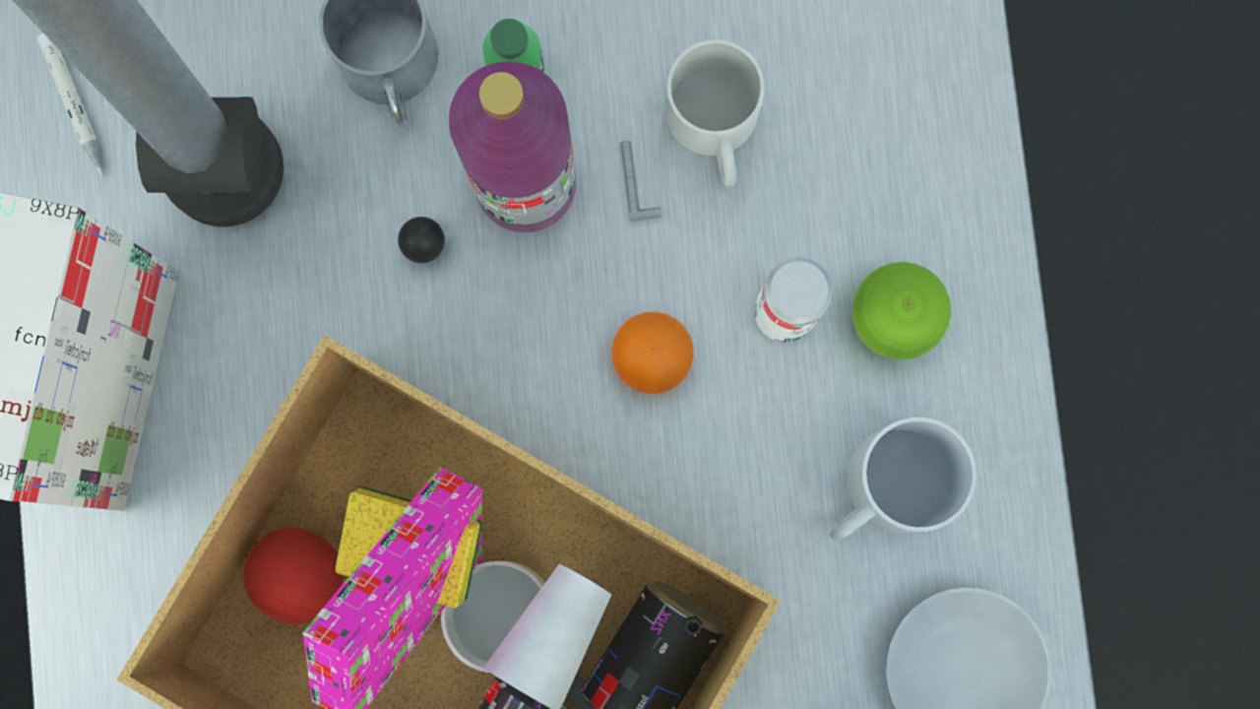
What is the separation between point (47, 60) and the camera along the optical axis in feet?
5.297

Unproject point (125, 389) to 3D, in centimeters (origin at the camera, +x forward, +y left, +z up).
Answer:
(151.6, 40.7, -2.8)

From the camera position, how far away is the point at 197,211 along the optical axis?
5.175 ft

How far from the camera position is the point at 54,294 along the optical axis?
1307mm

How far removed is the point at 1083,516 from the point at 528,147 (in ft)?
4.273

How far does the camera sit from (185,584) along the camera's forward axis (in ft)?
4.638

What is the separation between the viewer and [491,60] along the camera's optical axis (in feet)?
5.041

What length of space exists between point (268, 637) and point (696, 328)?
0.444 meters

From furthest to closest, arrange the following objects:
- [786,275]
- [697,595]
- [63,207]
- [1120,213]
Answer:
1. [1120,213]
2. [697,595]
3. [786,275]
4. [63,207]

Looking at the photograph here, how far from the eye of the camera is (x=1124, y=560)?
2417 millimetres

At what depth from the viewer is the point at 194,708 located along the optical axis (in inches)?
56.07

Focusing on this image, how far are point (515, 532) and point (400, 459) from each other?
0.378 ft

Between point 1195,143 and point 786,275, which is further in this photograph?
point 1195,143

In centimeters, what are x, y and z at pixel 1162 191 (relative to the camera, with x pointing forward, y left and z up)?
(246.9, -69.9, 21.4)

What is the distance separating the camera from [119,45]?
3.951 feet

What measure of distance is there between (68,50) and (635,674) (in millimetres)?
645

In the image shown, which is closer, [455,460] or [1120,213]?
[455,460]

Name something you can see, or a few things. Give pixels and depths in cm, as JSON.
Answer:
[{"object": "ball", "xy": [421, 239], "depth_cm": 157.0}, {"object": "can", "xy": [654, 653], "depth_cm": 148.6}]
